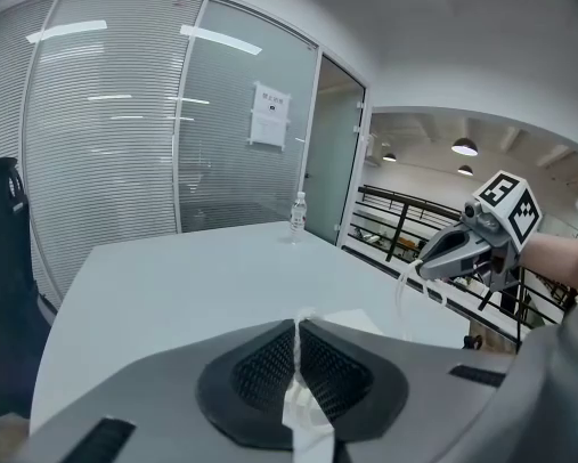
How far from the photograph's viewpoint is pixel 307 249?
2.362ft

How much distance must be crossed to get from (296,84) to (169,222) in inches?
61.04

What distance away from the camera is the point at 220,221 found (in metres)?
1.353

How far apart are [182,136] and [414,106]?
2.418 metres

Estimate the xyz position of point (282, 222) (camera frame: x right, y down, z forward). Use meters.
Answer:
(-0.041, -0.051, 1.020)

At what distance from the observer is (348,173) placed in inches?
85.76

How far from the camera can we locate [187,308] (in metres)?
0.347

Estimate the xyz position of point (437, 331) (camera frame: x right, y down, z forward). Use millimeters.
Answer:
(388, 263, 322)

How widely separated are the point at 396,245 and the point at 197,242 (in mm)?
2459

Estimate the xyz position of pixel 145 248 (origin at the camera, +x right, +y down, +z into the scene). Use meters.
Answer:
(-0.557, 0.061, 0.558)

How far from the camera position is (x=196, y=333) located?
0.291m

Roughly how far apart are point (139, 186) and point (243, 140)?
31.51 inches

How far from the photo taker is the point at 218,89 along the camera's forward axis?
0.961m

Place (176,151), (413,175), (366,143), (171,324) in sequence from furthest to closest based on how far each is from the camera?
(413,175)
(366,143)
(176,151)
(171,324)

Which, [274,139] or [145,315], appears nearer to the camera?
[145,315]

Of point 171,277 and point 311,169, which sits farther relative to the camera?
point 311,169

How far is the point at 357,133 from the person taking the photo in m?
1.985

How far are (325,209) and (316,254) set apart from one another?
1.860m

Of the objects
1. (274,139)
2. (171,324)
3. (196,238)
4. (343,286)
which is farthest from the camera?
(274,139)

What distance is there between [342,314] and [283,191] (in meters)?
1.371

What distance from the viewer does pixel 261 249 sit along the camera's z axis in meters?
0.675

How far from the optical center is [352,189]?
2213 mm
